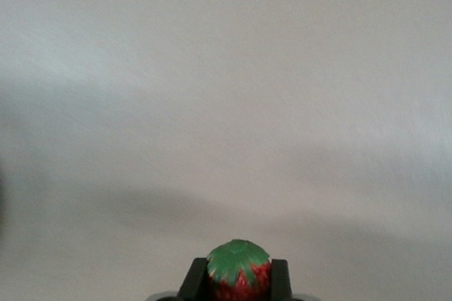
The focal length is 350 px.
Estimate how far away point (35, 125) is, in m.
0.264
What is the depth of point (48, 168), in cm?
26.8
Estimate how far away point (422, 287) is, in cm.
28.3
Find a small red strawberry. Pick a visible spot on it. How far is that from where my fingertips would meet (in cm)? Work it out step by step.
Where the fingertips would meet: at (239, 292), depth ≈ 16.4 cm
Small red strawberry: at (237, 265), depth ≈ 13.9 cm
Forward = object depth - fingertip depth = 13.9 - 16.4 = -2.5 cm
Right of the fingertips ≈ 0.1 cm
Down from the fingertips ≈ -2.0 cm
Straight-line distance = √(forward² + right² + down²) = √((-2.5)² + 0.1² + (-2.0)²) = 3.2 cm
